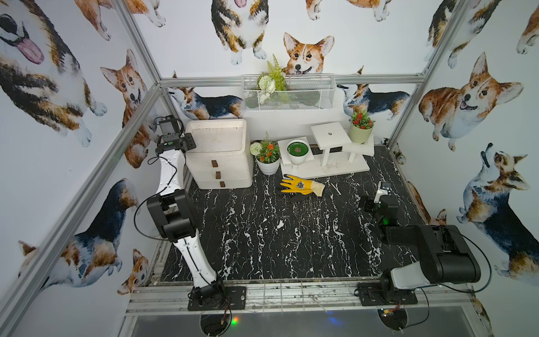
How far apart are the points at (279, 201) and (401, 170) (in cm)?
73.2
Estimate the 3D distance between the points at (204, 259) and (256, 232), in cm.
30.4
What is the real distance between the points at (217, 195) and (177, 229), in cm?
49.8
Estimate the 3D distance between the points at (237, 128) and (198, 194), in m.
0.384
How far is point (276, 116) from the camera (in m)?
1.122
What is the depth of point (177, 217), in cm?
55.1
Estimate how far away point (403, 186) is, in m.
1.069
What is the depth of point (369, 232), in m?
0.905
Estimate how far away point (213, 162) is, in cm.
90.2
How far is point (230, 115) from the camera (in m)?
1.103
